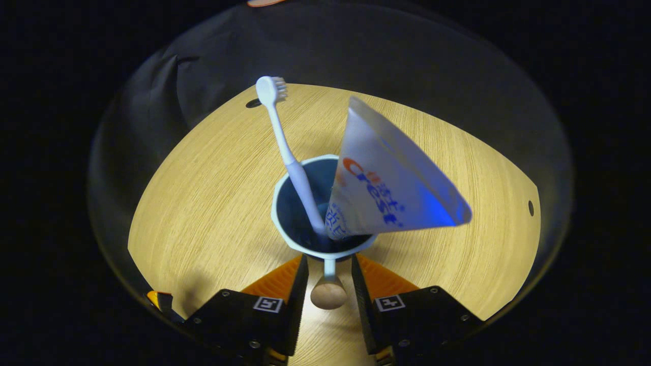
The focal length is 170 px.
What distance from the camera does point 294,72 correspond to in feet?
1.142

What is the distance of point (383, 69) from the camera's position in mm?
250

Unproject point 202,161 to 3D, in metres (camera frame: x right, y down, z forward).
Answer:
(-0.295, -0.070, 0.299)

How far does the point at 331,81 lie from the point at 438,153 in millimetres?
333

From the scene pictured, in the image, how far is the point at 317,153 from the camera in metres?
0.288

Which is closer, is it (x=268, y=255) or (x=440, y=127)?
(x=268, y=255)

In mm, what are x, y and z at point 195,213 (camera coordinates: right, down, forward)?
(-249, 57, 232)

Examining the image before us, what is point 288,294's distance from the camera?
76mm

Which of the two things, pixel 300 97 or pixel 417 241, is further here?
pixel 300 97

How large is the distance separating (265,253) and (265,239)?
0.90 inches

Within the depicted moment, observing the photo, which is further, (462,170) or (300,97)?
(300,97)

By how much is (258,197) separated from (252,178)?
4.6cm

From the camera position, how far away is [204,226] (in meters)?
0.220

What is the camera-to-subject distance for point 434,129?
1.044 ft

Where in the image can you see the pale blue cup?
[326, 211]

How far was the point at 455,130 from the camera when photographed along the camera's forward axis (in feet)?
1.046

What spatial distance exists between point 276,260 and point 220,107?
0.596 m

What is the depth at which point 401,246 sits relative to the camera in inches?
7.83
